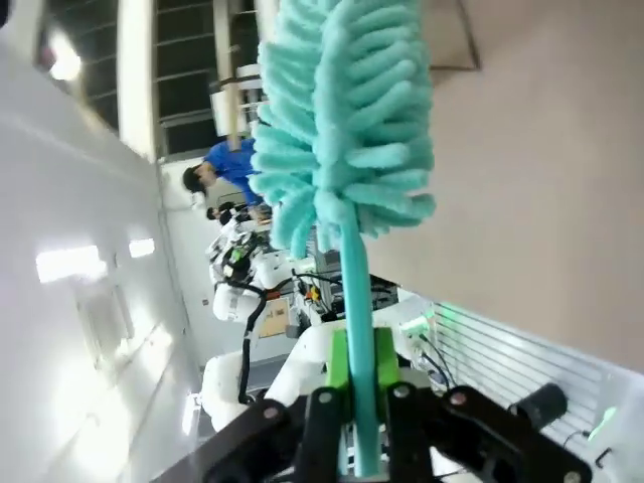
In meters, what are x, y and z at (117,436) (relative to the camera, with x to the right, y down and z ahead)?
(-1.696, 1.600, 2.556)

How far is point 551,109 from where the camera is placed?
0.337 meters

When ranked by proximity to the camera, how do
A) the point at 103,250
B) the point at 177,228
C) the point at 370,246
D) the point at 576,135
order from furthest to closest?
1. the point at 177,228
2. the point at 103,250
3. the point at 370,246
4. the point at 576,135

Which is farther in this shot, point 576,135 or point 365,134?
point 576,135

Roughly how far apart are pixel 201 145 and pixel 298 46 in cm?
681.4

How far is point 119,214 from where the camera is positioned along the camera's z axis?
3.935 meters

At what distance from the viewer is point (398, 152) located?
116 mm

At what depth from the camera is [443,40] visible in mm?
494

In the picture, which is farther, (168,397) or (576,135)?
(168,397)

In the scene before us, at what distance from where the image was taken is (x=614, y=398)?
38.0cm

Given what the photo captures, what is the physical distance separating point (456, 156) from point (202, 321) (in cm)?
610.8

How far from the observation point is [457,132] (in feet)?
1.746

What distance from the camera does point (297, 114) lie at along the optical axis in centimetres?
12.8

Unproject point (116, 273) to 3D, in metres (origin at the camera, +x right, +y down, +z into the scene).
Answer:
(-2.135, 0.242, 3.564)

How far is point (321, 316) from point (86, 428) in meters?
1.973

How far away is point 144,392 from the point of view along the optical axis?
11.414 feet

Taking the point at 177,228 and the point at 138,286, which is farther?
the point at 177,228

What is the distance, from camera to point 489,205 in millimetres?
498

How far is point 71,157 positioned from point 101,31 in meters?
4.106

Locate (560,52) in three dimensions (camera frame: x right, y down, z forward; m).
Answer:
(0.273, -0.219, 0.294)

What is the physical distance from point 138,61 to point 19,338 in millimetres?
5569

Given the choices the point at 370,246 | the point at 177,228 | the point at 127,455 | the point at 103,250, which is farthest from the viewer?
the point at 177,228

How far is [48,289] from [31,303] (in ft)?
0.903
